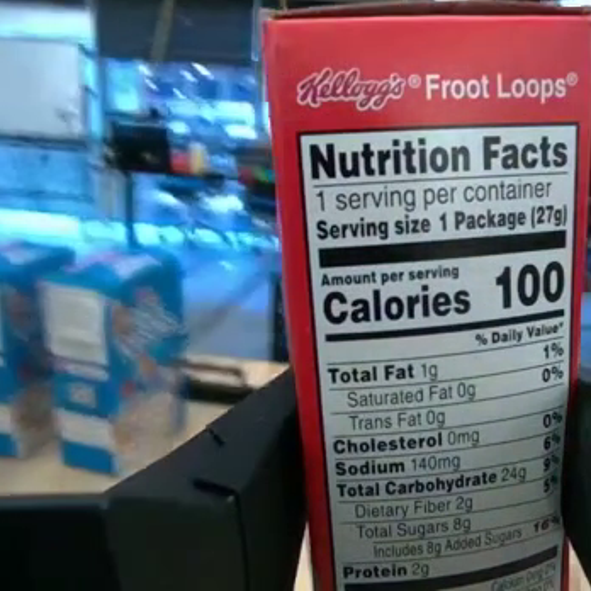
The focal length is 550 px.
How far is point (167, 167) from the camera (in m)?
3.938
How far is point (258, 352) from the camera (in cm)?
273.8
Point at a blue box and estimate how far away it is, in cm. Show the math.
Pixel: (112, 299)
Edges: (55, 367), (179, 357)
Size in the image = √((179 − 55)² + (367 − 357)²) = 124 px
Actual size ≈ 7.3 cm
Distance from the camera = focal length × actual size ÷ size in the image = 550 × 7.3 ÷ 124 = 32.4 cm
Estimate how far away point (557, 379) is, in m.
0.084
